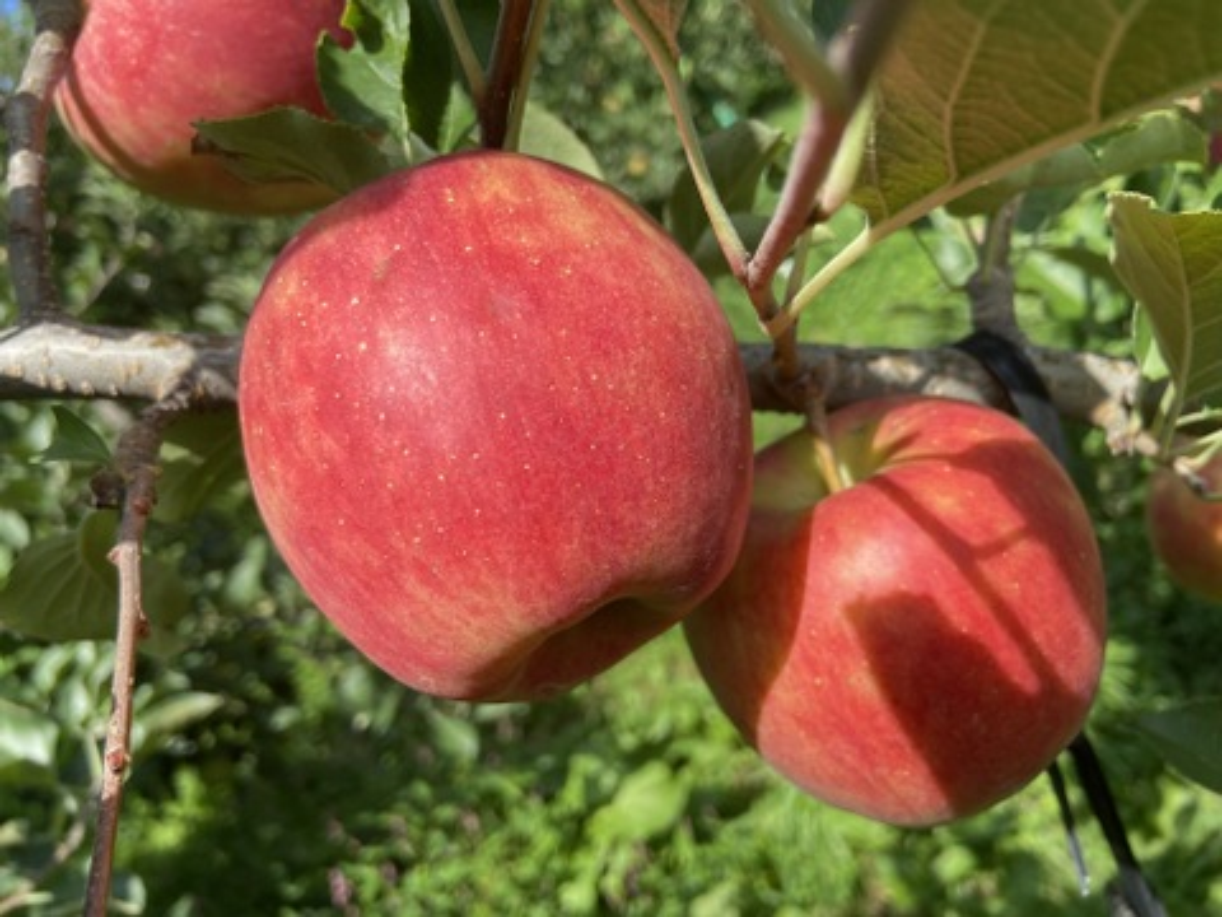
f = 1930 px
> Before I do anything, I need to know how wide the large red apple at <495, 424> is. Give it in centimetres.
7.6 centimetres.
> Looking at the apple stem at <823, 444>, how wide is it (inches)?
0.1 inches.
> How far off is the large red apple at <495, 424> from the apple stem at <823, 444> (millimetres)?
93 millimetres.
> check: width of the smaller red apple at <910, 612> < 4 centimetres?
No.
